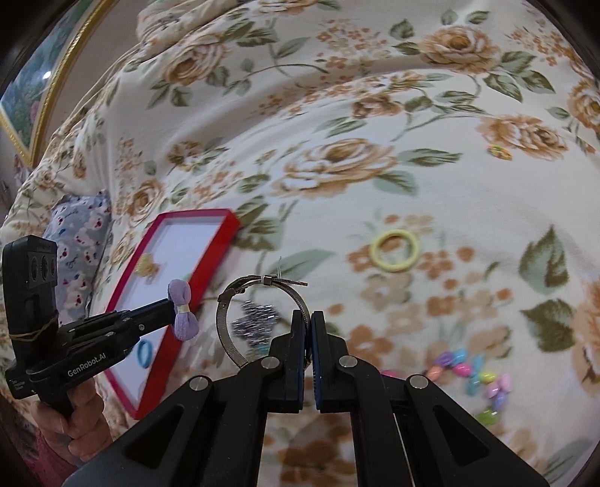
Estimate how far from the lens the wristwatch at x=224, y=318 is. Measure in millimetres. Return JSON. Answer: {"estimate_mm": 131}
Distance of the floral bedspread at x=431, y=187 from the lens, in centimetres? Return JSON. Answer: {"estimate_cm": 19.0}
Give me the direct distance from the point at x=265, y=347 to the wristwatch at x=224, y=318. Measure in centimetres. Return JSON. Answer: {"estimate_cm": 6.4}
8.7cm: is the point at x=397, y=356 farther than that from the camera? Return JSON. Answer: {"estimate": true}
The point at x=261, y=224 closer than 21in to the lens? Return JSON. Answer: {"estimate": true}
